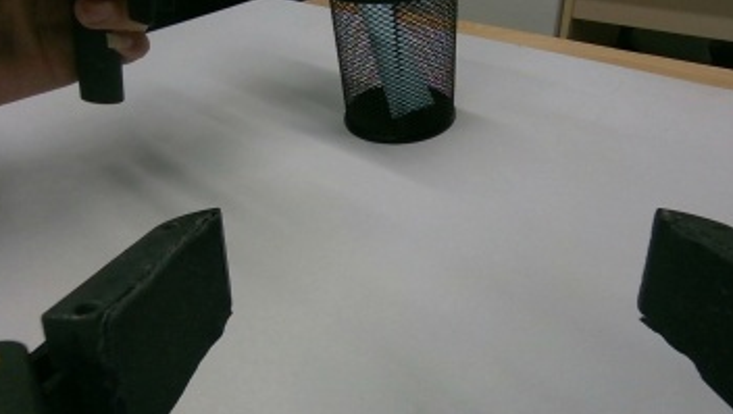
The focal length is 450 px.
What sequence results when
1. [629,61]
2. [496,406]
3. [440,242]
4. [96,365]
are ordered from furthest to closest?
[629,61], [440,242], [496,406], [96,365]

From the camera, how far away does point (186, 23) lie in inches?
23.07

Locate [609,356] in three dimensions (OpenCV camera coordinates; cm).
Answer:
(9.5, 5.9, 17.2)

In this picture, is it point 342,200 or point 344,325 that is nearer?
point 344,325

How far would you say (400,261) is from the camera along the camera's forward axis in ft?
0.74

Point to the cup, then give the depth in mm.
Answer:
(398,53), 270 mm

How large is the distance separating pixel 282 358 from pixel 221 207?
0.12 m

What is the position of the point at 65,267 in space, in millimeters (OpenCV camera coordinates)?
(-157, 31, 245)

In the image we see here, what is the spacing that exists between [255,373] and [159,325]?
125 mm

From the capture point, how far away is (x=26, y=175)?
0.32 metres

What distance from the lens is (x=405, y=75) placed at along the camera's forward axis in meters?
0.28

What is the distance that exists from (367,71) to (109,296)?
0.24 m

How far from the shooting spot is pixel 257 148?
1.060ft

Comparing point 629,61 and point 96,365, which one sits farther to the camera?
point 629,61

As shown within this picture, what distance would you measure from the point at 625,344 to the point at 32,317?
26.3cm

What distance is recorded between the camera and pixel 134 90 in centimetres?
42.6

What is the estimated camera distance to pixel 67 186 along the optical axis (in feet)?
1.01

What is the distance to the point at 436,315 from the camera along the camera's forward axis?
0.20m
